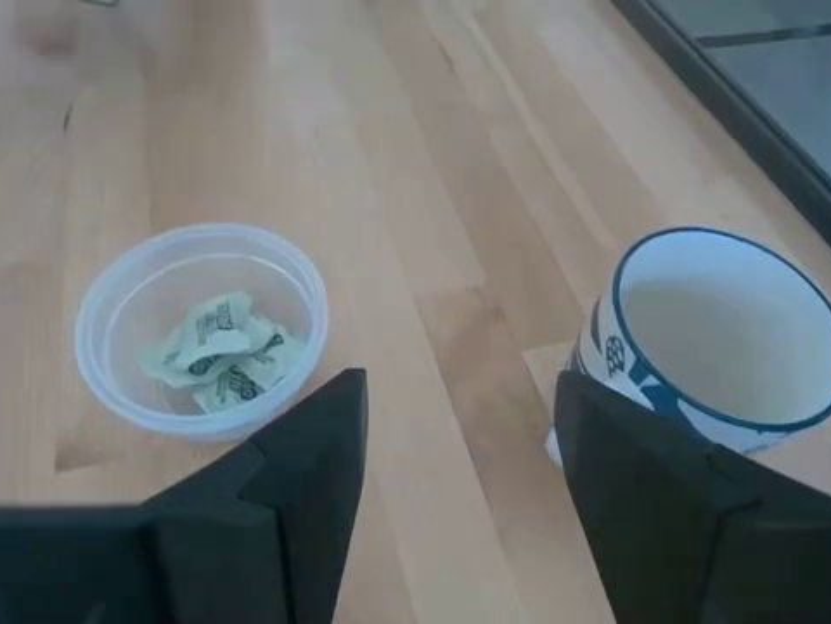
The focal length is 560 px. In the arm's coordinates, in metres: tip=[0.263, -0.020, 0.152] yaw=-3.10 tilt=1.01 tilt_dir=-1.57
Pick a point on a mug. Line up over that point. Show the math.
Mug: at (712, 338)
Where the gripper would land: (410, 585)
Offset right in the image ≈ 0.126 m
Offset up in the image ≈ 0.084 m
Image right, in the arm's axes = (cos(yaw), sin(yaw)) = (cos(-3.10), sin(-3.10)) = (-0.999, -0.042)
Image up, in the arm's axes = (-sin(yaw), cos(yaw)) = (0.042, -0.999)
Move = offset right × image right + offset up × image up = 0.126 × (-0.999, -0.042) + 0.084 × (0.042, -0.999) = (-0.122, -0.089) m
New position = tip + move = (0.263, -0.020) + (-0.122, -0.089) = (0.141, -0.109) m
Length of the move = √((-0.122)² + (-0.089)²) = 0.151 m
Lined up before the move (within 0.02 m)? 0.151 ≥ 0.02, so no
